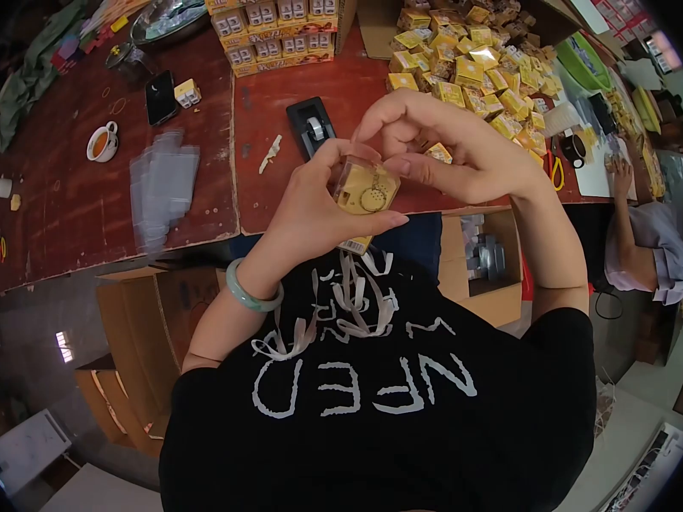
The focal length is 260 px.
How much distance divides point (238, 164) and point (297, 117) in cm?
13.7

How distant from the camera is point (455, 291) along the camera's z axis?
30.69 inches

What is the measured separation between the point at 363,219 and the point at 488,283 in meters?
1.042

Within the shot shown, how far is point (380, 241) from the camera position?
0.523 metres

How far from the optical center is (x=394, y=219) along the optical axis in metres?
0.232

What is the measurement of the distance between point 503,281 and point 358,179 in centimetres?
105.0

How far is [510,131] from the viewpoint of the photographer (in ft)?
1.173

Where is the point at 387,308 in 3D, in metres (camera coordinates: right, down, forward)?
(0.051, 0.058, 0.281)

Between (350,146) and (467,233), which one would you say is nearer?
(350,146)

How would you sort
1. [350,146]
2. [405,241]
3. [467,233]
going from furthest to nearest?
[467,233] > [405,241] > [350,146]

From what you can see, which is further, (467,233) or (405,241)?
(467,233)

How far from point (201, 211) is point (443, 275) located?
2.229ft

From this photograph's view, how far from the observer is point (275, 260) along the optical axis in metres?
0.233

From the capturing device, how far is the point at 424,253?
0.522 metres

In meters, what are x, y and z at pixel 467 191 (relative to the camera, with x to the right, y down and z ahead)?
(0.085, -0.043, 0.157)

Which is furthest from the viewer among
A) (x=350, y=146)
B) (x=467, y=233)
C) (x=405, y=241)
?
(x=467, y=233)

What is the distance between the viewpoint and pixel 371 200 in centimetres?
23.5

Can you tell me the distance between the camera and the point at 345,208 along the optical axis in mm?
240

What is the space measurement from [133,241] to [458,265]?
0.869 metres

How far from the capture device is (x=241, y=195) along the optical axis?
0.423m

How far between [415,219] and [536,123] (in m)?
0.378

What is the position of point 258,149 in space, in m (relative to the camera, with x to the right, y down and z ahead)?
(-0.146, -0.190, 0.422)
